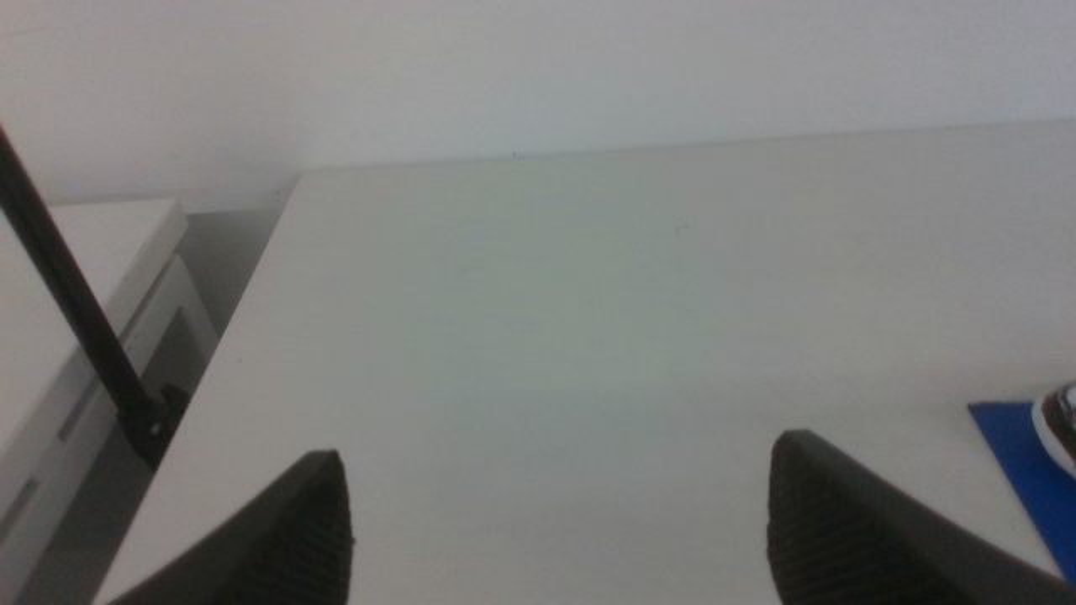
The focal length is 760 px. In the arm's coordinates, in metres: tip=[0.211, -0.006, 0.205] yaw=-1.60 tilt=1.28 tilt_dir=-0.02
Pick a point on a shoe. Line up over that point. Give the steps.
Shoe: at (1063, 424)
Where the gripper would land: below the picture
Error right in the picture ~ 0.216 m
Error up in the picture ~ 0.148 m
Picture right, in the arm's axes = (cos(yaw), sin(yaw)) = (cos(-1.60), sin(-1.60)) = (-0.029, -1.000)
Picture up, in the arm's axes = (-sin(yaw), cos(yaw)) = (1.000, -0.029)
Move = error right * picture right + error up * picture up = 0.216 * (-0.029, -1.000) + 0.148 * (1.000, -0.029) = (0.142, -0.220) m
New position = tip + move = (0.211, -0.006) + (0.142, -0.220) = (0.353, -0.226) m
Length of the move = sqrt(0.142**2 + (-0.220)**2) = 0.262 m
Lined up before moving (within 0.02 m)? 0.262 >= 0.02, so no
